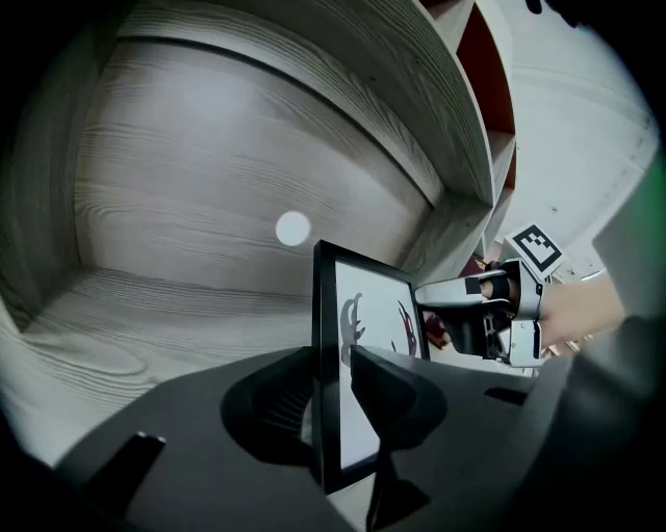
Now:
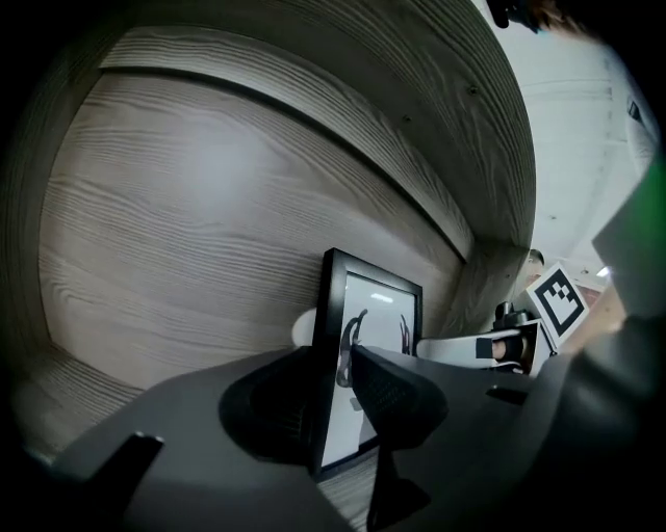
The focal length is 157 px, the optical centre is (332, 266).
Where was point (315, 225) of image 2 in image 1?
[296, 154]
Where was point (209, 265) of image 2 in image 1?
[225, 176]
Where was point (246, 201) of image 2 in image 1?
[250, 136]
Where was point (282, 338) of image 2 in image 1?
[269, 232]
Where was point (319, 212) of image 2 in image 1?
[299, 145]
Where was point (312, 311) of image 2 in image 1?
[291, 214]
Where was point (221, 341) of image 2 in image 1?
[227, 230]
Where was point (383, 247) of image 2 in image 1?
[348, 175]
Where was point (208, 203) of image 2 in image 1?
[226, 137]
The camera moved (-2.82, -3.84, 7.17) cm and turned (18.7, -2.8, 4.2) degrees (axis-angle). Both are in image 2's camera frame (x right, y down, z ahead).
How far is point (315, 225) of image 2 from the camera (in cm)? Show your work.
In image 1: (296, 154)
Lens distortion: too large to triangulate
Depth ≈ 12.4 cm
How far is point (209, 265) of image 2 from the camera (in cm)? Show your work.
In image 1: (225, 176)
Lens distortion: too large to triangulate
Depth ≈ 9.3 cm
